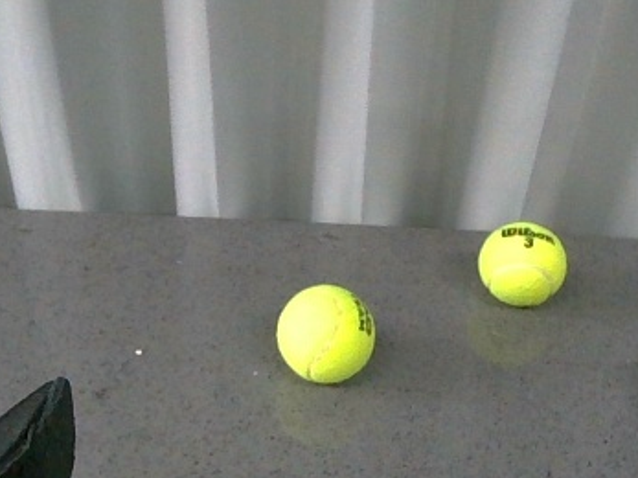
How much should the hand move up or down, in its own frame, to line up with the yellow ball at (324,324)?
down: 8 inches

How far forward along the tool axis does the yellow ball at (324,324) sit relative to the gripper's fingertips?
13 inches

